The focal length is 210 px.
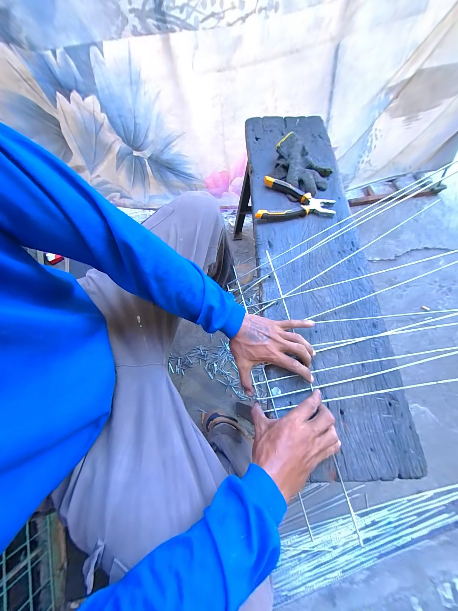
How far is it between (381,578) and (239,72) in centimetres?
152.3

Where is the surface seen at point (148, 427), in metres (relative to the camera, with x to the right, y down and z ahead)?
(-0.122, 0.185, 0.311)

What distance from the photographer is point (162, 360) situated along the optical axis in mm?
377

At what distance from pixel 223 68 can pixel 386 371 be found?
970 millimetres

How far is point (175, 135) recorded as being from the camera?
2.428 feet

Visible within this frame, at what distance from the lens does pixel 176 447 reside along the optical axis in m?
0.303

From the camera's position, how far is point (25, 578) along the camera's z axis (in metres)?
0.496

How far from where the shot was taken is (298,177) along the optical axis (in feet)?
1.746

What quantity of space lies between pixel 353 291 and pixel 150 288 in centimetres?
41.0

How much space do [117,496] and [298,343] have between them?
1.126 ft

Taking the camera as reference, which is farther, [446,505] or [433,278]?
[433,278]

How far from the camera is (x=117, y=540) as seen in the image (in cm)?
25.5

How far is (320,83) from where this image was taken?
0.744 meters

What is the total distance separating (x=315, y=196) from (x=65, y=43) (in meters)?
0.715

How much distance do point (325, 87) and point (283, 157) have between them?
0.497m

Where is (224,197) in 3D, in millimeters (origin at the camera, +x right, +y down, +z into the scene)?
(-22, -516, 982)

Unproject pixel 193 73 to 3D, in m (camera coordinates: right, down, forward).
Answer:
(-0.116, -0.756, 0.673)

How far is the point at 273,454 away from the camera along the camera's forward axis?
0.277 m

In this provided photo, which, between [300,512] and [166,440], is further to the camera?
[300,512]

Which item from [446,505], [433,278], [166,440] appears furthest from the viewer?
[433,278]

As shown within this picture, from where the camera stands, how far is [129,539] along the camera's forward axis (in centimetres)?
25.6

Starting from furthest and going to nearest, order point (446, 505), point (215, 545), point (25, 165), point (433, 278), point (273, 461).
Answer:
point (433, 278), point (446, 505), point (273, 461), point (215, 545), point (25, 165)

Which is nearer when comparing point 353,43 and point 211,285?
point 211,285
